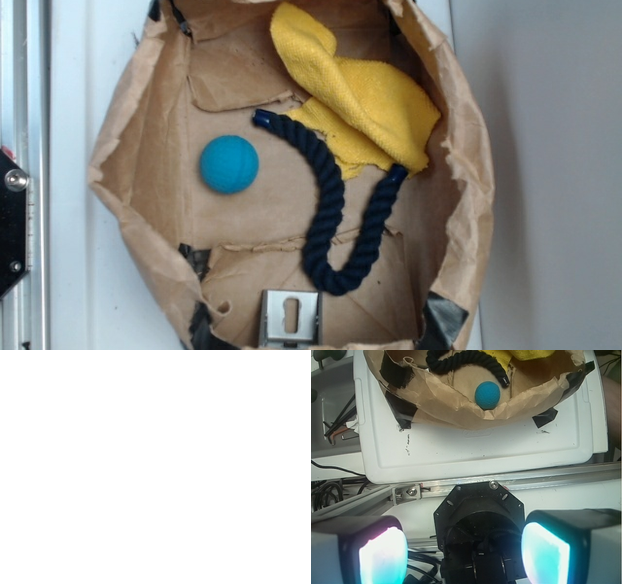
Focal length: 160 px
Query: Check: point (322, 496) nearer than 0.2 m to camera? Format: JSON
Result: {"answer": false}
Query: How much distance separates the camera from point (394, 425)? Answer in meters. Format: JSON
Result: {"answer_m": 0.274}
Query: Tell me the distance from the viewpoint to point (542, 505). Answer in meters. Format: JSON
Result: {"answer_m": 0.267}
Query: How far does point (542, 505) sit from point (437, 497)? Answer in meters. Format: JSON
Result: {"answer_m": 0.178}
